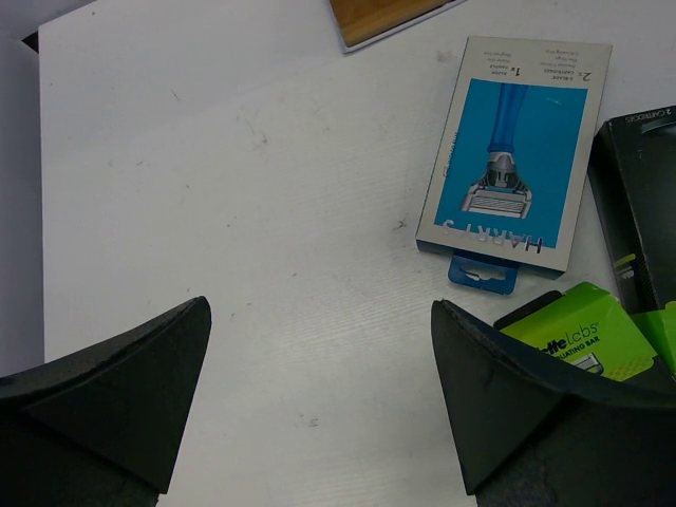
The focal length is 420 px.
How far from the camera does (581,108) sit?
1.048 feet

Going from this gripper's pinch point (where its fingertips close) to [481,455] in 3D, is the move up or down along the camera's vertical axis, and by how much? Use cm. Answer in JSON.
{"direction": "down", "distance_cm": 3.0}

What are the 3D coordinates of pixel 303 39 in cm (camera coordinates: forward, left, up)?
(44.1, 3.4, 23.4)

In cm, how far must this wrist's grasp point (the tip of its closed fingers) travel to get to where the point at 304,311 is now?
23.1

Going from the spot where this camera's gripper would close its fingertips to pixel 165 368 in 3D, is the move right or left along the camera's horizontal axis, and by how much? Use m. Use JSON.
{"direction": "left", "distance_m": 0.040}

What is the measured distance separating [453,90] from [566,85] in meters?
0.096

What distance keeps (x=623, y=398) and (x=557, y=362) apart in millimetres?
26

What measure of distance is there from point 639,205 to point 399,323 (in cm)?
19.1

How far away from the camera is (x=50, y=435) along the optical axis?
66mm

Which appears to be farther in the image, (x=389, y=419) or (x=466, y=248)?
(x=389, y=419)

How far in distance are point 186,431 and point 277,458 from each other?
0.303 feet

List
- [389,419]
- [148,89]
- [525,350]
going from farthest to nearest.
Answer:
1. [148,89]
2. [389,419]
3. [525,350]

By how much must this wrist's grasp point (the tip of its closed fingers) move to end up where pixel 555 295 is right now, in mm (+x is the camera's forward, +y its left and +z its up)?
(144, -161, -9)

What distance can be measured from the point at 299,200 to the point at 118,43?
334mm

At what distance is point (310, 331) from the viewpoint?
0.371 meters

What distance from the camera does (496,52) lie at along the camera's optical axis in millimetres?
347

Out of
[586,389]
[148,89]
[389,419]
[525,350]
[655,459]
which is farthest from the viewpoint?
[148,89]

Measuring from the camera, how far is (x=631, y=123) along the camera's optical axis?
28.8 cm

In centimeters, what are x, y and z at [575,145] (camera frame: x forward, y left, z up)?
(31.5, -18.3, 8.7)

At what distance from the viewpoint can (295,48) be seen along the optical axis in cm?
44.1

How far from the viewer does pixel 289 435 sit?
0.356 metres

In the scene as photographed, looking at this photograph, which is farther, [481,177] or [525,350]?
[481,177]

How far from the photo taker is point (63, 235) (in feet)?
1.540

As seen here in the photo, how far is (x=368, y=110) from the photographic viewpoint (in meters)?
0.403

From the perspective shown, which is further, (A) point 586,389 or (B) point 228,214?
(B) point 228,214

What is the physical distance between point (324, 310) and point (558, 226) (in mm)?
199

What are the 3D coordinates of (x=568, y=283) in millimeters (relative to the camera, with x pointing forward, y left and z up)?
(325, -184, -20)
